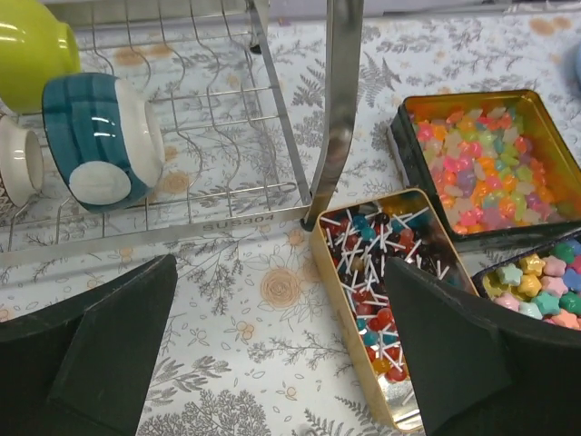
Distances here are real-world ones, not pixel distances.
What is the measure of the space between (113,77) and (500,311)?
0.986ft

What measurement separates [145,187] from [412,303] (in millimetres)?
241

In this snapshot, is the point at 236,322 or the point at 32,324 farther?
the point at 236,322

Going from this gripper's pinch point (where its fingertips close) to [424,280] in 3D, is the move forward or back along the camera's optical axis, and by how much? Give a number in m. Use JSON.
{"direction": "back", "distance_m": 0.035}

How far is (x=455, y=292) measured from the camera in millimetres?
103

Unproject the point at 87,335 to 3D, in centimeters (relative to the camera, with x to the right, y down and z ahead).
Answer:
(-4.6, 2.7, 8.4)

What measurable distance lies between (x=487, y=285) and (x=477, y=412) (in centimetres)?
32.3

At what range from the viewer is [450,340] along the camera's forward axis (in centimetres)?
9.3

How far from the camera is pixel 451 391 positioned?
0.302ft

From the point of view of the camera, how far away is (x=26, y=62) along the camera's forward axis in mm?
300

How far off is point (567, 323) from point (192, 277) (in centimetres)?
36.0

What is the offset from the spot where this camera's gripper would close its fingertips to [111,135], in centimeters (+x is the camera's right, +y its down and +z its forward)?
(-12.4, -8.0, 10.9)

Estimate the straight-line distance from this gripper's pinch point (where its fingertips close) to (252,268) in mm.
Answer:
209

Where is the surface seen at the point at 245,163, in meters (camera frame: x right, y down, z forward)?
(-0.043, -0.066, 0.403)

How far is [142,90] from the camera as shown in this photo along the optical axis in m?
0.428

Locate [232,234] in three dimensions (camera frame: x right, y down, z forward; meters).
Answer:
(-0.052, 0.014, 0.368)

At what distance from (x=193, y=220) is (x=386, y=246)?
196 millimetres

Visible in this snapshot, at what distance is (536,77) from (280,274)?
46.6 centimetres

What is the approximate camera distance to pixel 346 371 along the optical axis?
321mm

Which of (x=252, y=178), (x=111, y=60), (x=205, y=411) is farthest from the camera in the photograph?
(x=111, y=60)

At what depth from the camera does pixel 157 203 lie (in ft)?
1.226

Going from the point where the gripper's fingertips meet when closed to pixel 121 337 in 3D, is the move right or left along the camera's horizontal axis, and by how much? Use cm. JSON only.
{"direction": "left", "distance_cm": 4.5}

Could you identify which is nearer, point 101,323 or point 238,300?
point 101,323

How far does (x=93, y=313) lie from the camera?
8.7cm

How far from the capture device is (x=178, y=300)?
33.6 cm

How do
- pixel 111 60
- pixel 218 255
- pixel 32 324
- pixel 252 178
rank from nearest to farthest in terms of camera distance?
pixel 32 324
pixel 218 255
pixel 252 178
pixel 111 60

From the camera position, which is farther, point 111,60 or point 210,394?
point 111,60
